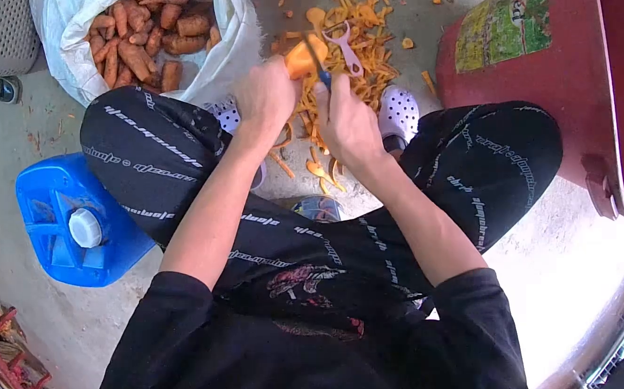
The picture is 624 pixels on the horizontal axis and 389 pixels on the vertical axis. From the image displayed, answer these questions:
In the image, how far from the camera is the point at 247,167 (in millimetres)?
322

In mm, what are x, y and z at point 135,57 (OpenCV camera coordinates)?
(-422, -323, 542)

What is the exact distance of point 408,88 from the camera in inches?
25.72

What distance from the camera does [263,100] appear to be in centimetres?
33.0

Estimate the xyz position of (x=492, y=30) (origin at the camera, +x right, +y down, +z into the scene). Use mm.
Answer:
(313, -261, 355)

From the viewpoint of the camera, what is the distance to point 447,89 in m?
0.579

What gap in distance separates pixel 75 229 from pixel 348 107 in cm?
48.6

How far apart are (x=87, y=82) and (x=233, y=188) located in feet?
1.656

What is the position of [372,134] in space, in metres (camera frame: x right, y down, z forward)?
(0.073, -0.071, 0.338)

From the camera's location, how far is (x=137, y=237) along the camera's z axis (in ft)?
1.562

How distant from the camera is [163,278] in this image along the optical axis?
0.265 m

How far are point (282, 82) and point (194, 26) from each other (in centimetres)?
38.2

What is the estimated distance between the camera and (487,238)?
324mm

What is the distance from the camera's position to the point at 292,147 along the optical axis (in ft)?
2.283

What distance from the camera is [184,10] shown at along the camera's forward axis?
54.8cm

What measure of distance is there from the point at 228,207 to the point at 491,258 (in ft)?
2.897
